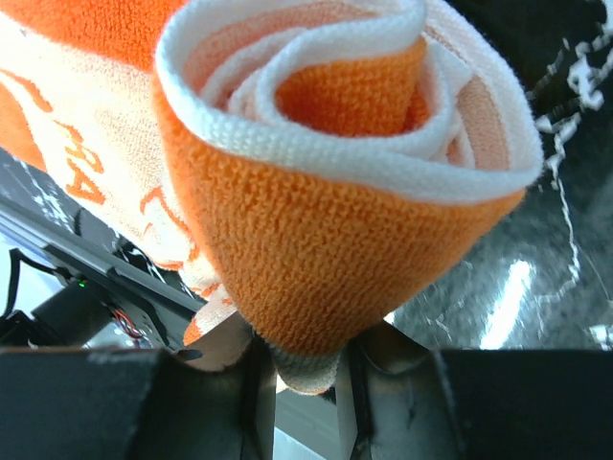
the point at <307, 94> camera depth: 6.7 cm.
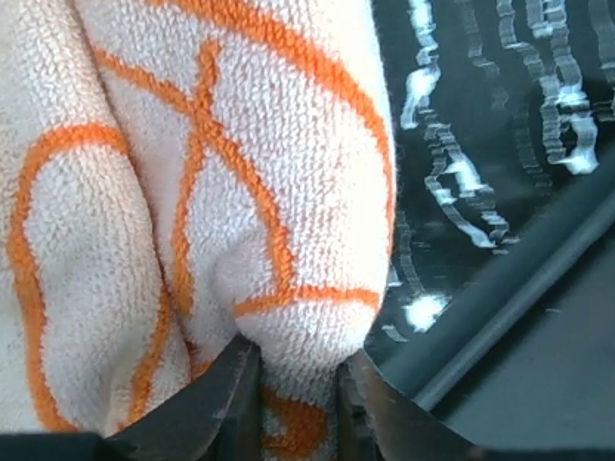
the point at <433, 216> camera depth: 21.6 cm.
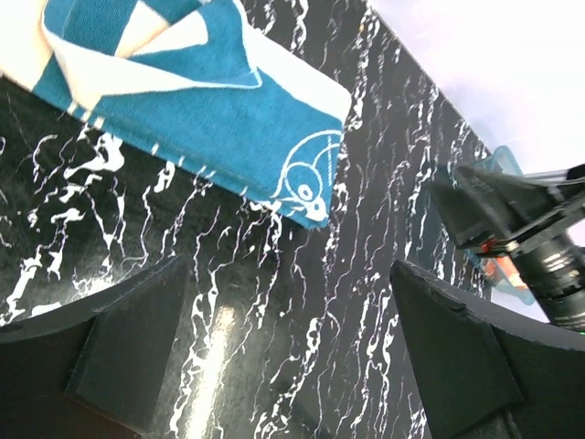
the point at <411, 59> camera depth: 65.4 cm.
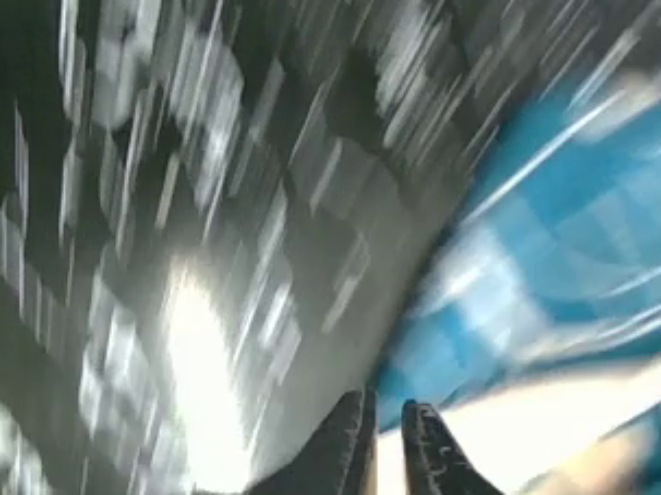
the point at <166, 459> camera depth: 36.6 cm.
